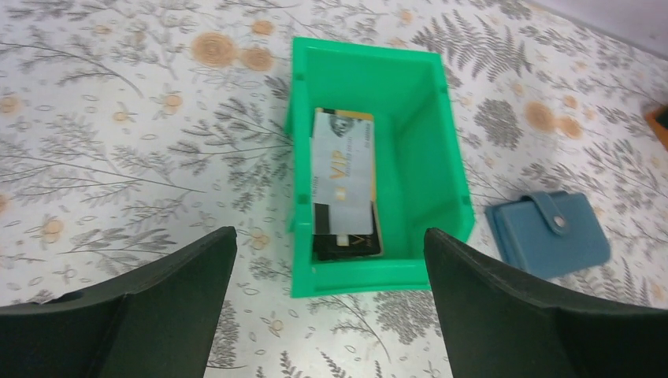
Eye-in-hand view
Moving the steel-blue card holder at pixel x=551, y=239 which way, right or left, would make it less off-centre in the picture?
Left.
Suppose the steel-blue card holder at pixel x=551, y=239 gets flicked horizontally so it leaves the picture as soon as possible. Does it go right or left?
Right.
